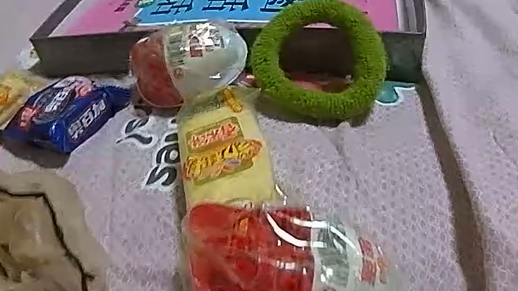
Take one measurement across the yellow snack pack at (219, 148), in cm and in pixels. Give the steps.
Physical span ≈ 4.0 cm
Edge pixels: (180, 155), (265, 141)
Span in the image = √((265 − 180)² + (155 − 141)²) = 86 px
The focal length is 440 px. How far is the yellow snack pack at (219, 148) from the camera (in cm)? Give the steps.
Distance from the camera = focal length × physical span / span in the image = 440 × 4.0 / 86 = 20.5 cm
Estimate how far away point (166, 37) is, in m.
0.248
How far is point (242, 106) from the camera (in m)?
0.216
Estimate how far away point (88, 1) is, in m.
0.381
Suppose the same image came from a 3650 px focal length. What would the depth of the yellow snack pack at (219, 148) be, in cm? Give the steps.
Distance from the camera = focal length × physical span / span in the image = 3650 × 4.0 / 86 = 169.8 cm
